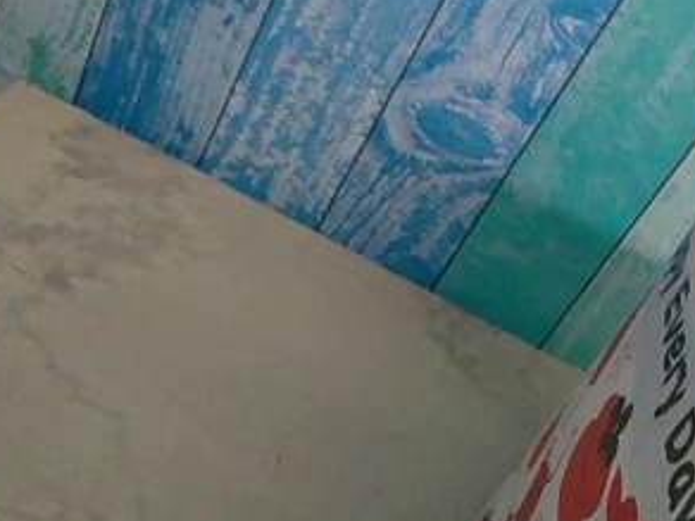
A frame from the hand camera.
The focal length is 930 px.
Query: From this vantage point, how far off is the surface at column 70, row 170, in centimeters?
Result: Approximately 61.9 centimeters.
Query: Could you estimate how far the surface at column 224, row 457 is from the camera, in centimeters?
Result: Roughly 50.4 centimeters from the viewpoint.
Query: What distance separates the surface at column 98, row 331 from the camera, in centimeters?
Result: Depth: 53.3 centimeters.
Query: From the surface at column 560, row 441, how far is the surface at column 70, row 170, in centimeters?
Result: About 37.2 centimeters apart.
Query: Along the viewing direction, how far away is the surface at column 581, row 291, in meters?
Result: The camera is 0.669 meters from the surface at column 581, row 291.
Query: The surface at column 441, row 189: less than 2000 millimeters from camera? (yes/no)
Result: yes
